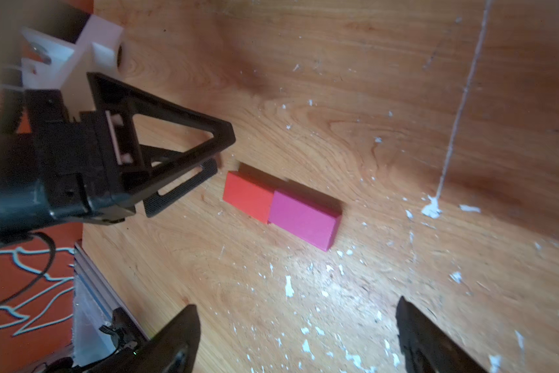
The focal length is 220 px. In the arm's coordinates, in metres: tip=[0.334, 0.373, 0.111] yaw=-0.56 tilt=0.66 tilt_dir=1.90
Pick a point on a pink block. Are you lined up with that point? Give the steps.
Pink block: pixel (312, 222)
Going straight down, the gripper lands at: (362, 251)
Offset right in the image: about -0.037 m
Offset up in the image: about 0.020 m
Image right, in the arm's axes = (cos(yaw), sin(yaw)) = (cos(-0.56), sin(-0.56)) = (0.847, -0.531)
Image up, in the arm's axes = (-sin(yaw), cos(yaw)) = (0.531, 0.847)
Move = offset right * image right + offset up * image up = -0.037 * (0.847, -0.531) + 0.020 * (0.531, 0.847) = (-0.021, 0.037) m
Target = tip + move = (0.334, 0.373) + (-0.021, 0.037) = (0.313, 0.410) m
Length of the move = sqrt((-0.021)^2 + 0.037^2) = 0.043 m
Lined up (within 0.02 m)? 0.043 >= 0.02, so no
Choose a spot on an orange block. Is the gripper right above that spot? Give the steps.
Orange block: pixel (249, 195)
Going straight down, the gripper lands at: (362, 251)
Offset right in the image: about -0.105 m
Offset up in the image: about 0.038 m
Image right, in the arm's axes = (cos(yaw), sin(yaw)) = (cos(-0.56), sin(-0.56)) = (0.847, -0.531)
Image up, in the arm's axes = (-sin(yaw), cos(yaw)) = (0.531, 0.847)
Move = offset right * image right + offset up * image up = -0.105 * (0.847, -0.531) + 0.038 * (0.531, 0.847) = (-0.069, 0.088) m
Target = tip + move = (0.334, 0.373) + (-0.069, 0.088) = (0.265, 0.461) m
Length of the move = sqrt((-0.069)^2 + 0.088^2) = 0.112 m
Lined up (within 0.02 m)? 0.112 >= 0.02, so no
